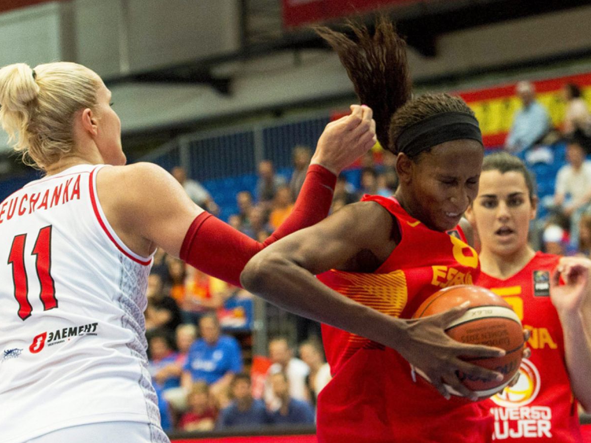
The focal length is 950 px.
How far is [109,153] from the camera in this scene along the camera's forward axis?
103 inches

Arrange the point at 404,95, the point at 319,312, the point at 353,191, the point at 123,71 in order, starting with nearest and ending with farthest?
1. the point at 319,312
2. the point at 404,95
3. the point at 353,191
4. the point at 123,71

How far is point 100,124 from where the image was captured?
2.57 m

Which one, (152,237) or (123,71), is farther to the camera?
(123,71)

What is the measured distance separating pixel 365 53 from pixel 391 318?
3.05ft

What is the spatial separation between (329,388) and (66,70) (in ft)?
3.63

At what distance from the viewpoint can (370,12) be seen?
9.88m

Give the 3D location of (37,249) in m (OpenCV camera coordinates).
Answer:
(-0.64, 0.07, 2.34)

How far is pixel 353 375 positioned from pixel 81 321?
0.73 meters

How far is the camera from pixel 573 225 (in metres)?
9.05

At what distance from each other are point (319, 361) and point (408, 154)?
6.12 meters

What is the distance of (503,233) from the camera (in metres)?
3.39

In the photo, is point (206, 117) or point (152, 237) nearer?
point (152, 237)

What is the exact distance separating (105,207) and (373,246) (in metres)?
0.68

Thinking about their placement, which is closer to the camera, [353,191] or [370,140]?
[370,140]

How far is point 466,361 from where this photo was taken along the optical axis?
2.29m

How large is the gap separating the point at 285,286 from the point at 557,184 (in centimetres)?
777

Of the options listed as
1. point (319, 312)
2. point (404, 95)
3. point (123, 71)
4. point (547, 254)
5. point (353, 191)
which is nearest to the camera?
point (319, 312)

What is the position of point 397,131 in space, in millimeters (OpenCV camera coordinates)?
(277, -246, 2604)

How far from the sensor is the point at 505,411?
3.22 meters

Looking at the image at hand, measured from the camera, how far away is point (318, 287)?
2.24 m

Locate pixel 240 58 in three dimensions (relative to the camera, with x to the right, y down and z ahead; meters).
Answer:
(-0.81, -2.39, 13.95)

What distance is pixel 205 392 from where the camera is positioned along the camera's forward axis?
8592mm
